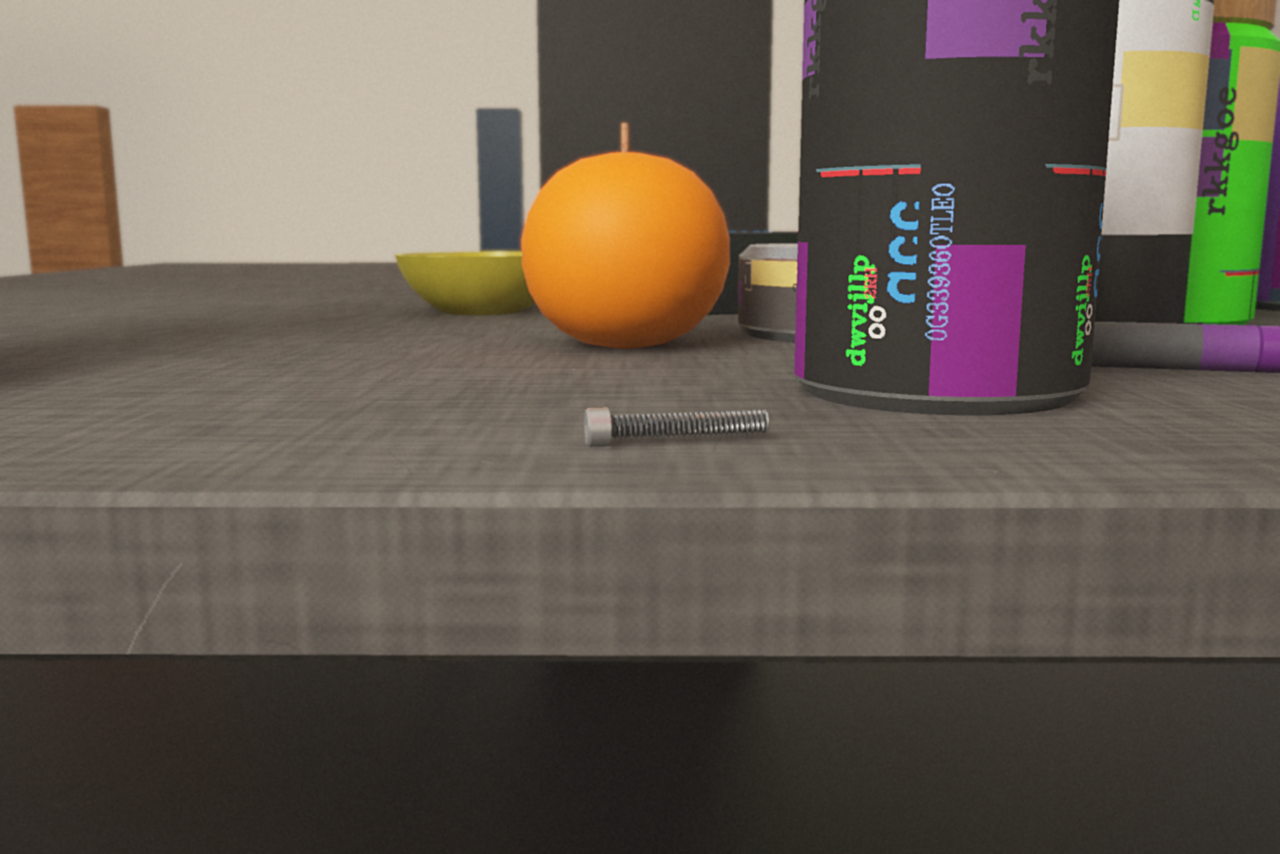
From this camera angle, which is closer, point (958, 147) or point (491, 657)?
point (491, 657)

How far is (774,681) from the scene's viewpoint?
78.90 inches

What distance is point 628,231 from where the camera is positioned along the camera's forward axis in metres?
0.34

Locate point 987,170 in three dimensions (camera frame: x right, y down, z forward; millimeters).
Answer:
(76, -56, 236)

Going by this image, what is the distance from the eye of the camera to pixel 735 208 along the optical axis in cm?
203.0

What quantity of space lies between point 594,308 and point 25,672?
2.11 m

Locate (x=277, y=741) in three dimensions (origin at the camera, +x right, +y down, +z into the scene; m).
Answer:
(-0.598, 0.518, 1.775)

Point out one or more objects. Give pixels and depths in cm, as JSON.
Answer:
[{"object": "bowl", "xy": [468, 281], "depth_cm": 49.8}]

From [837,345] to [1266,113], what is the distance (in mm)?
263

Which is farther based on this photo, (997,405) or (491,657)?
(997,405)

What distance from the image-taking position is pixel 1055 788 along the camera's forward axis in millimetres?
1625

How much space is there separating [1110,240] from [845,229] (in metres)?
0.15

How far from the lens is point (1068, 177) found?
0.792 ft

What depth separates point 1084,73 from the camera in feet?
0.78

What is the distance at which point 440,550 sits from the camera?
0.591 ft

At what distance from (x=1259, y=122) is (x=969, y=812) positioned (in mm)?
1356

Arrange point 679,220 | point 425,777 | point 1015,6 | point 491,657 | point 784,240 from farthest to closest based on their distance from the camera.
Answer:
1. point 425,777
2. point 784,240
3. point 679,220
4. point 1015,6
5. point 491,657

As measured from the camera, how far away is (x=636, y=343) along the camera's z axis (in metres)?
0.37
